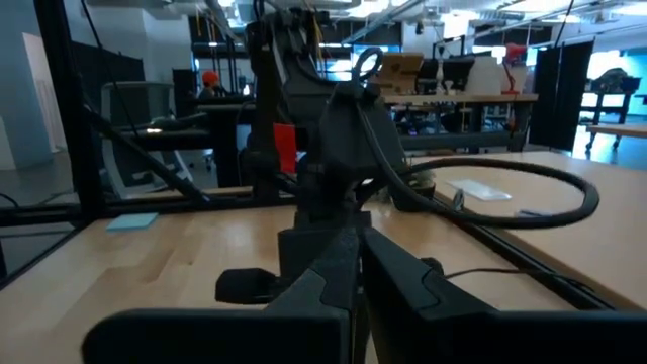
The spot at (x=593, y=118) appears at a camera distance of 4775 millimetres.
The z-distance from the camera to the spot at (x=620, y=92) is 4579 millimetres.
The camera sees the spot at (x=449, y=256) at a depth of 508 millimetres.
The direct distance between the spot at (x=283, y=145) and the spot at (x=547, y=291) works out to 378 millimetres.
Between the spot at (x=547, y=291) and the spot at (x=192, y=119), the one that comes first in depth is the spot at (x=547, y=291).
